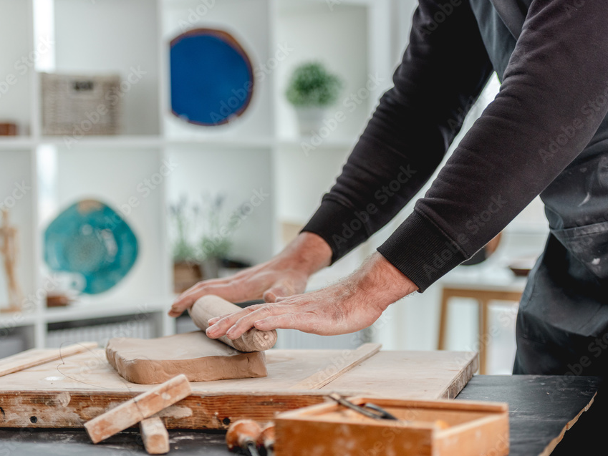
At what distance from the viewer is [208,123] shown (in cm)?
283

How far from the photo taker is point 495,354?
3708 millimetres

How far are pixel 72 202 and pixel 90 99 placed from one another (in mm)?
391

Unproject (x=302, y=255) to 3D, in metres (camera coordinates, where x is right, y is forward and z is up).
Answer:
(0.00, 1.21, -0.05)

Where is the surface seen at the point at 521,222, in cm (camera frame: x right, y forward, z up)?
(92, 306, 2)

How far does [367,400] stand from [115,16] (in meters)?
2.25

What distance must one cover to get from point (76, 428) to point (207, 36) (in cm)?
219

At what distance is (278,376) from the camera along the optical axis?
0.91 m

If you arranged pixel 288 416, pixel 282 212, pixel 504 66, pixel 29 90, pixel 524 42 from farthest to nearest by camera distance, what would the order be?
pixel 282 212, pixel 29 90, pixel 504 66, pixel 524 42, pixel 288 416

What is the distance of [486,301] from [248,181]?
108 cm

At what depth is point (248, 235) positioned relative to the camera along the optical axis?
2921mm

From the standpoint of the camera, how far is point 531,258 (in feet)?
9.61

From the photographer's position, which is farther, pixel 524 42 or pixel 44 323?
pixel 44 323

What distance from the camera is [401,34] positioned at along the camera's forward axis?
3.27m

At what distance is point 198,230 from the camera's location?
3.09m

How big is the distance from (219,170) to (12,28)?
951 mm

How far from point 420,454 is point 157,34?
222cm

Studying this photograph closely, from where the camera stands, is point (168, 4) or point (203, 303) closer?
point (203, 303)

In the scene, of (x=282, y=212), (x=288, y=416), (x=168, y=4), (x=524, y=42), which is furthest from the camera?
(x=282, y=212)

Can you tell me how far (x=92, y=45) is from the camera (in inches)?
105

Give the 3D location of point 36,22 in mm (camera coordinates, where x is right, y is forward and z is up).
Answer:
(-985, 2644, 756)

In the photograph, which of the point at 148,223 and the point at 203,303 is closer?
the point at 203,303

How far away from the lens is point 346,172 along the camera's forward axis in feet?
4.06
